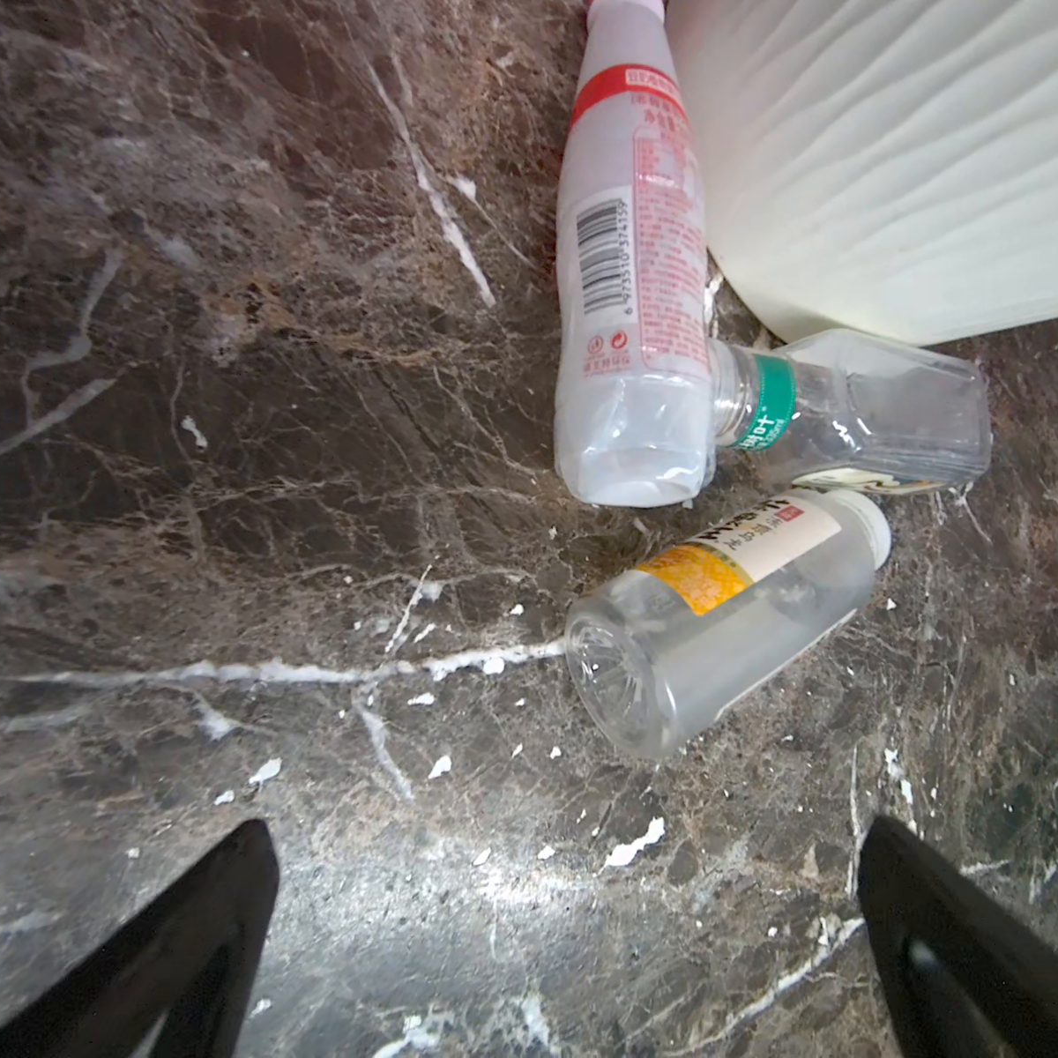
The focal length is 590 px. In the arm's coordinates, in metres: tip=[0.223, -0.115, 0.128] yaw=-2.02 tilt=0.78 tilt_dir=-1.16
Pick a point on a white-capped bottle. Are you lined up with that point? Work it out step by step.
White-capped bottle: pixel (723, 622)
Going straight down, the gripper lands at: (373, 711)
Gap right in the image: about 0.097 m
Gap up in the image: about 0.026 m
Image right, in the arm's axes = (cos(yaw), sin(yaw)) = (cos(-2.02), sin(-2.02)) = (-0.434, -0.901)
Image up, in the arm's axes = (-sin(yaw), cos(yaw)) = (0.901, -0.434)
Move = gap right * image right + gap up * image up = 0.097 * (-0.434, -0.901) + 0.026 * (0.901, -0.434) = (-0.019, -0.099) m
New position = tip + move = (0.223, -0.115) + (-0.019, -0.099) = (0.204, -0.214) m
Distance to move = sqrt((-0.019)^2 + (-0.099)^2) = 0.101 m
Lined up (within 0.02 m)? 0.101 >= 0.02, so no
